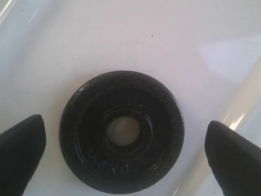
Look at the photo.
Query: How far forward, along the gripper's axis, is the black plate @ (121,131) from the tips of the jaws (cm)? Digits only.
Result: 2.7
Query: teleop check: sideways distance from claw to the white tray @ (195,36) (cm)?
Result: 5.2 to the right
Query: Would you say the end effector should go up or down, in its camera view, to point directly at the white tray @ (195,36)?
Result: up
Query: If we only count the gripper's forward direction, how far is the white tray @ (195,36) from the fingertips (cm)? Digits only.
Result: 5.9
Query: Sideways, where's the black plate @ (121,131) compared to the fingertips (cm)?
Result: 0.6 to the left
